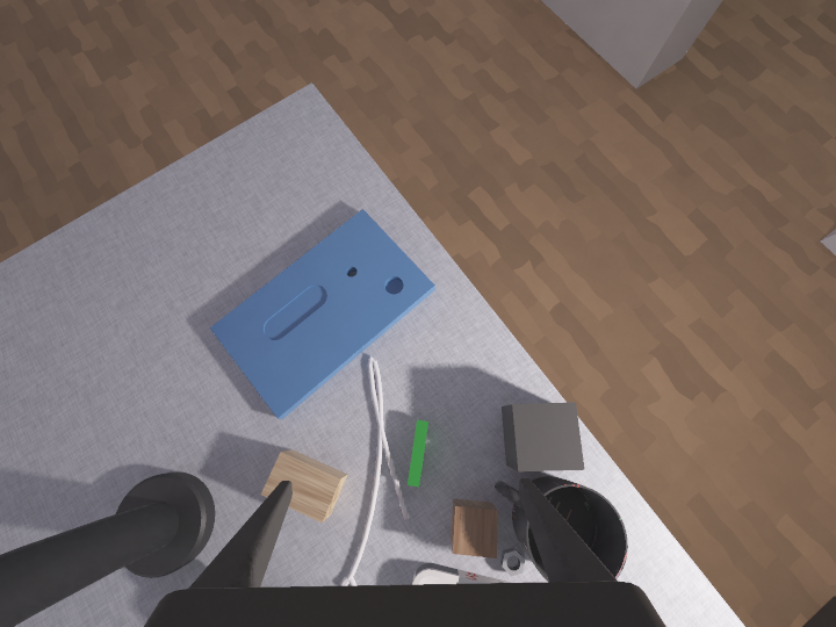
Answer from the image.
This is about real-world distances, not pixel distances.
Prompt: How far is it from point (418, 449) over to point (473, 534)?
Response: Approx. 8.7 centimetres

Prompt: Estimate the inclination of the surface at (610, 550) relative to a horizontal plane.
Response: Approx. 89°

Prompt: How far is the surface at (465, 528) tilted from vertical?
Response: Approx. 90°

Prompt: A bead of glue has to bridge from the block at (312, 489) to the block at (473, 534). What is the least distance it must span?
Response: Approx. 10.7 centimetres

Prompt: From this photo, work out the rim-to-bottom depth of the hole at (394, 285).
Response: Approx. 1.0 centimetres

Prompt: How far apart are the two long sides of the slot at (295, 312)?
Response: Approx. 2.7 centimetres

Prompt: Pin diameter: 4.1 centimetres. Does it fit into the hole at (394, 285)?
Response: Nope

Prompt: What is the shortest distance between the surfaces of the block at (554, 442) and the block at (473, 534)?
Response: Approx. 3.8 centimetres

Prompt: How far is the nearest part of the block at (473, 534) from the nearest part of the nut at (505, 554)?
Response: Approx. 1.2 centimetres

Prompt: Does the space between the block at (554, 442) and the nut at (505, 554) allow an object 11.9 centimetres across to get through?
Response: Nope

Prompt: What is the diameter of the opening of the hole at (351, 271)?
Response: Approx. 1.2 centimetres

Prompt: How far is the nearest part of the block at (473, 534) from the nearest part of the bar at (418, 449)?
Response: Approx. 3.5 centimetres

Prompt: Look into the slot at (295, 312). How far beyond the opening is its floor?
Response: Approx. 0.3 centimetres

